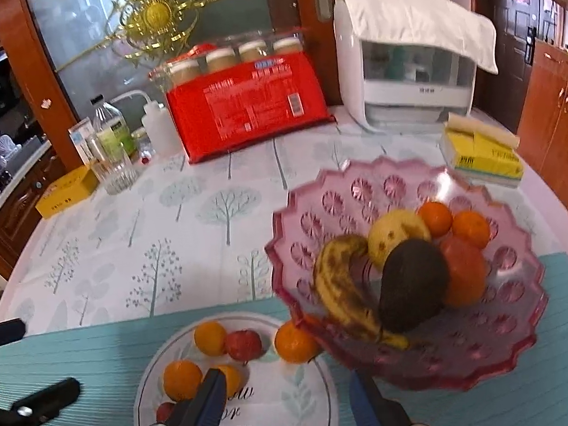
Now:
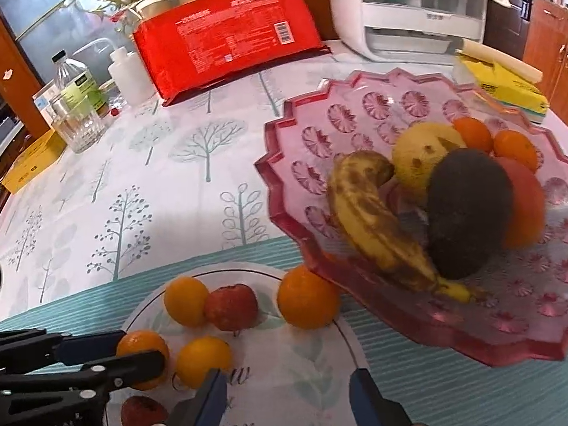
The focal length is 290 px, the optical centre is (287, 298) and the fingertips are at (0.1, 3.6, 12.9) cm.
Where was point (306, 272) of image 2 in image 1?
[294, 325]
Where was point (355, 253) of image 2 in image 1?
[327, 314]
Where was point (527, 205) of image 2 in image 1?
[468, 276]
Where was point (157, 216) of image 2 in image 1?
[186, 269]
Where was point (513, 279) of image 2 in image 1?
[453, 332]
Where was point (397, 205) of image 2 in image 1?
[369, 275]
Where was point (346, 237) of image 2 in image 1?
[322, 304]
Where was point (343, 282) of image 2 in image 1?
[317, 334]
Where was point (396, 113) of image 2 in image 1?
[378, 196]
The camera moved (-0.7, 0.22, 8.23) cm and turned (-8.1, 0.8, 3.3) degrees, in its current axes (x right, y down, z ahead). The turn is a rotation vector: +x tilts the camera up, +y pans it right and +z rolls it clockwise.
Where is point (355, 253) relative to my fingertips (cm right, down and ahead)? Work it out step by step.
Same point in image 1: (327, 314)
Lens distortion: small
Corrected for the turn = (327, 314) rotated by (8.1, -0.8, -3.3) degrees = (323, 271)
Disparity in x = 323 - 355 = -32 px
Pixels from centre = 323 - 287 = 36 px
Depth = (focal length × move right - pixels from centre × move ahead) / disparity = (290 × (-0.7) - 36 × 8.23) / (-32) = (-203 - 296.28) / (-32) = -499.28 / (-32) = 15.6 cm
Right of the camera ≈ 3.8 cm
Down from the camera ≈ -2.5 cm
Offset = (right, down, depth) - fingertips = (3.8, -2.5, 15.6) - (0.1, 3.6, 12.9) = (3.7, -6.1, 2.7) cm
Between the fingers? no
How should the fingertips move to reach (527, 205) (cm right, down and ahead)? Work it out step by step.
Same point in image 1: (468, 276)
Lens distortion: too large to triangulate
Estimated depth ≈ 13.7 cm
Right of the camera ≈ 16.2 cm
Down from the camera ≈ -6.3 cm
Offset = (right, down, depth) - fingertips = (16.2, -6.3, 13.7) - (0.1, 3.6, 12.9) = (16.1, -9.9, 0.8) cm
Between the fingers? no
